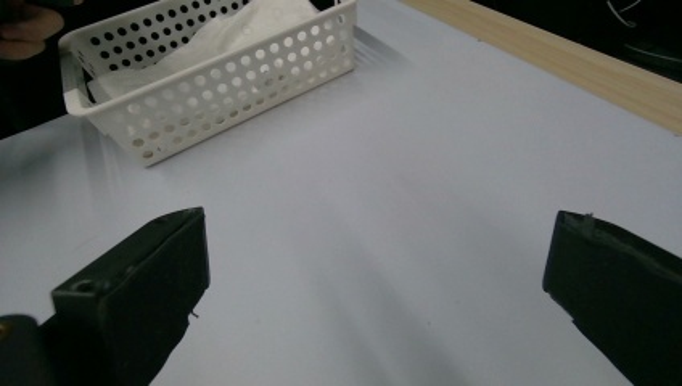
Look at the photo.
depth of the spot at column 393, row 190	26.7 centimetres
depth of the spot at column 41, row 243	28.4 centimetres
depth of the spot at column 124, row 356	6.1 centimetres
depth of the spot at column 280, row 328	21.3 centimetres
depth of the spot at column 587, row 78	34.6 centimetres
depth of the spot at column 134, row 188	30.8 centimetres
